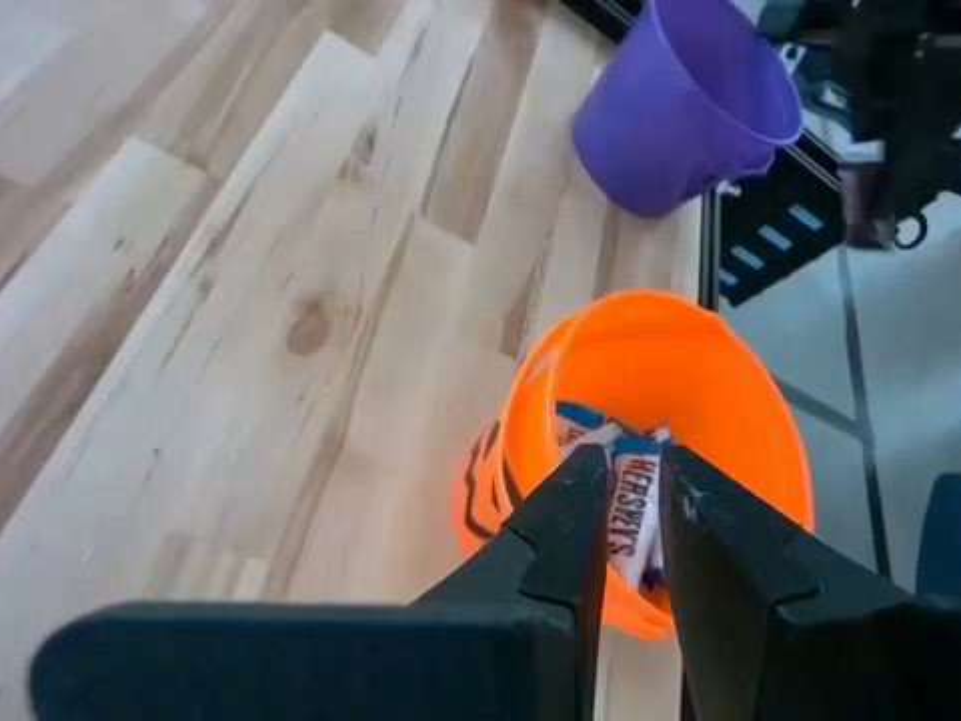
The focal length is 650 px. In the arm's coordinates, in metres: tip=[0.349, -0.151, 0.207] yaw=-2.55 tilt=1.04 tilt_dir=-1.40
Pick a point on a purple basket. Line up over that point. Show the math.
Purple basket: pixel (685, 109)
Spot straight below the gripper: (301, 646)
Gap right in the picture ≈ 0.140 m
Gap up in the picture ≈ 0.318 m
Picture right, in the arm's axes = (cos(yaw), sin(yaw)) = (cos(-2.55), sin(-2.55)) = (-0.830, -0.558)
Picture up, in the arm's axes = (-sin(yaw), cos(yaw)) = (0.558, -0.830)
Move = gap right × picture right + gap up × picture up = 0.140 × (-0.830, -0.558) + 0.318 × (0.558, -0.830) = (0.061, -0.342) m
New position = tip + move = (0.349, -0.151) + (0.061, -0.342) = (0.410, -0.493) m
Distance to move = √(0.061² + (-0.342)²) = 0.347 m
Lined up before the move (within 0.02 m)? 0.347 ≥ 0.02, so no
